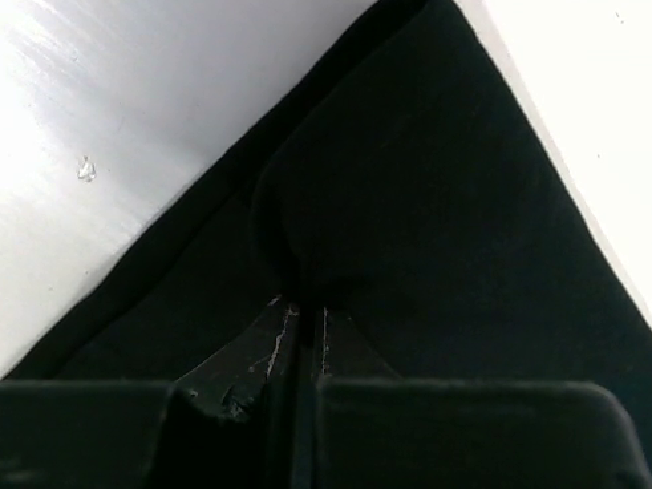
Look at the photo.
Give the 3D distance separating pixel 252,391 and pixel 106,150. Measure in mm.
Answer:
90 millimeters
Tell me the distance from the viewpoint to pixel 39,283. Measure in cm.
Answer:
15.4 centimeters
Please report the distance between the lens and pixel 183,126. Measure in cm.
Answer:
13.9 centimeters
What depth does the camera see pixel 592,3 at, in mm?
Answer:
151 millimeters
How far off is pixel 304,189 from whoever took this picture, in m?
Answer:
0.155 meters
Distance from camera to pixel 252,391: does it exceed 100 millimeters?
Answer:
no
